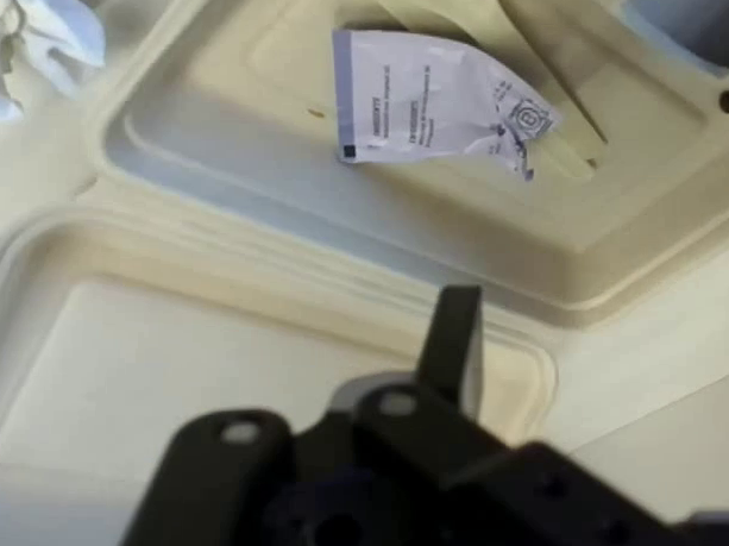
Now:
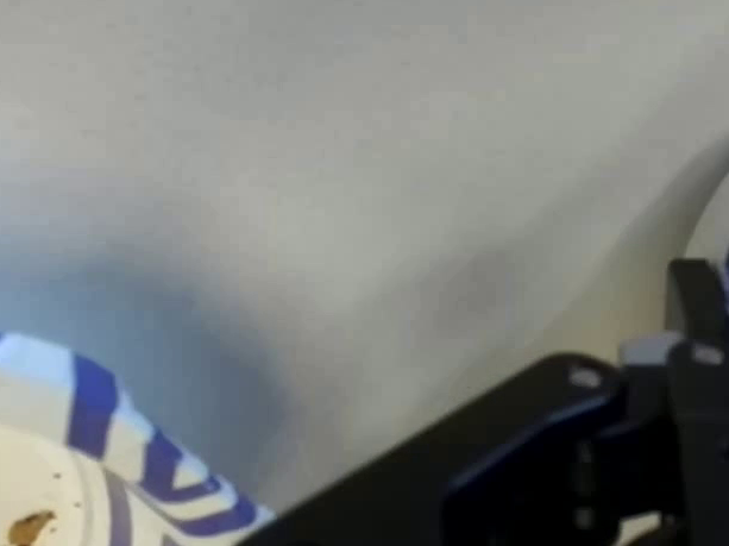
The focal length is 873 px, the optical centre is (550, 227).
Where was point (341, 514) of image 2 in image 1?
on the gripper
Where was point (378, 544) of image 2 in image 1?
on the gripper
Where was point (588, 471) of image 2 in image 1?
on the gripper
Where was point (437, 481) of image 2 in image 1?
on the gripper
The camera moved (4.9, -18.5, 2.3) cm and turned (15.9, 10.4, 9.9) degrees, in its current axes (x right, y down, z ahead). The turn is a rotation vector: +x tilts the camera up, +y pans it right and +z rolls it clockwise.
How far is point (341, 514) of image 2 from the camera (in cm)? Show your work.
Match in image 1: it moves with the camera, so can't triangulate
Depth ≈ 9.3 cm
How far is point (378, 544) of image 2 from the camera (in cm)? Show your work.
Match in image 1: it moves with the camera, so can't triangulate
Depth ≈ 8.9 cm
